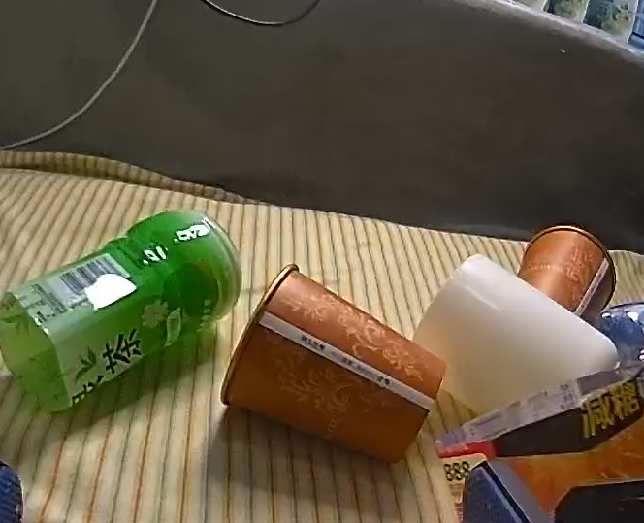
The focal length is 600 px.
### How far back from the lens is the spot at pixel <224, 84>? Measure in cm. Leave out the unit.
47

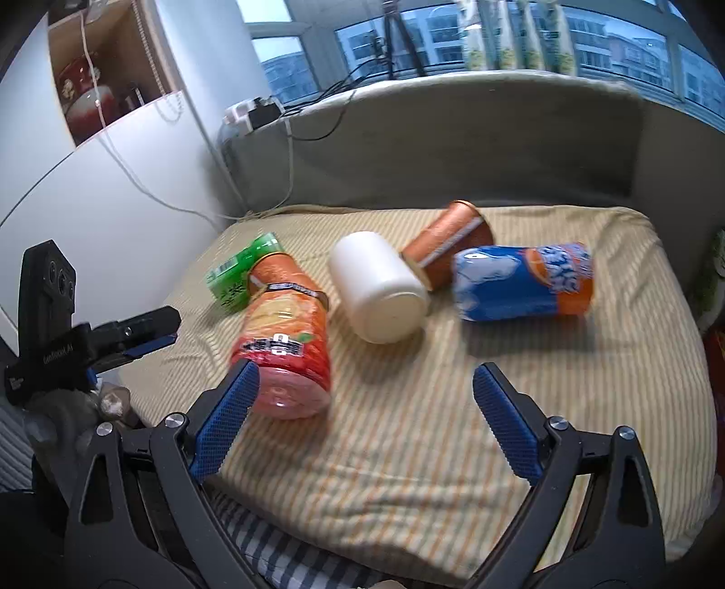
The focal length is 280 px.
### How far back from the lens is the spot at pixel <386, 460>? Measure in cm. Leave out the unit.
18

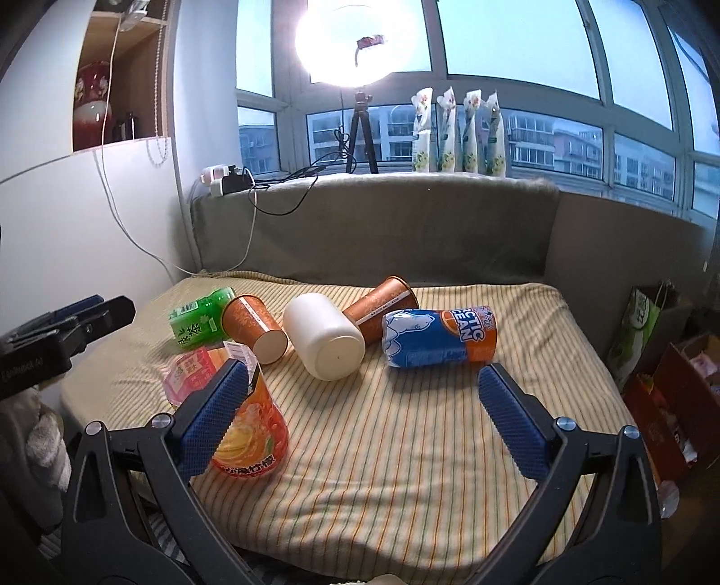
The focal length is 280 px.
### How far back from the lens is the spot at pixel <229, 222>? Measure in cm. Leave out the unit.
60

